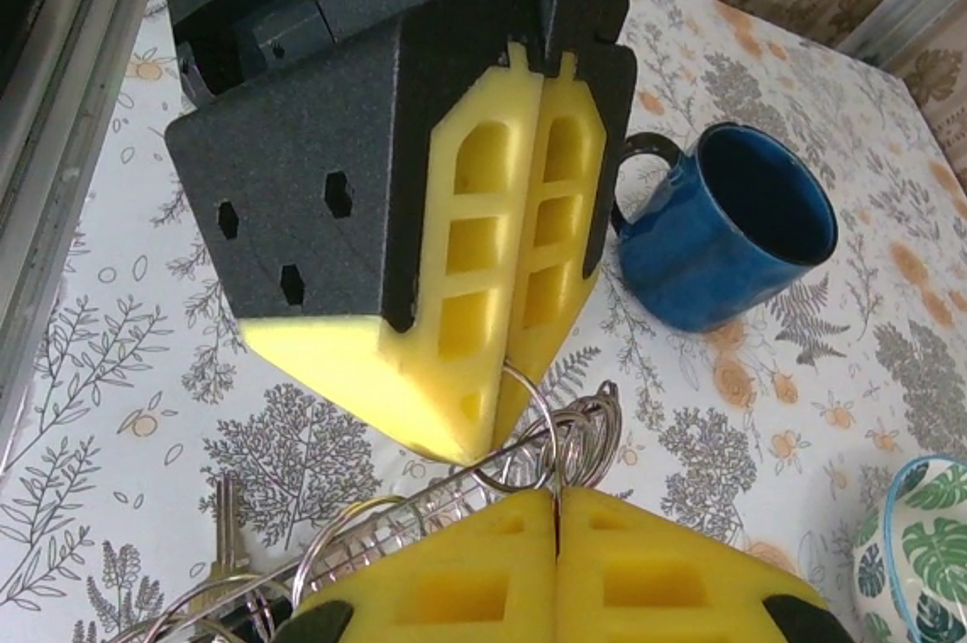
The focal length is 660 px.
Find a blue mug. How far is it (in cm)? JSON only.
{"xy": [737, 229], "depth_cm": 30.2}
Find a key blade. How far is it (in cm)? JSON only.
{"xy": [221, 520], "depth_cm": 22.6}
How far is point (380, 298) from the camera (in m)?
0.078
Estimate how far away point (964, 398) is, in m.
0.471
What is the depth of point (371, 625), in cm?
6.0
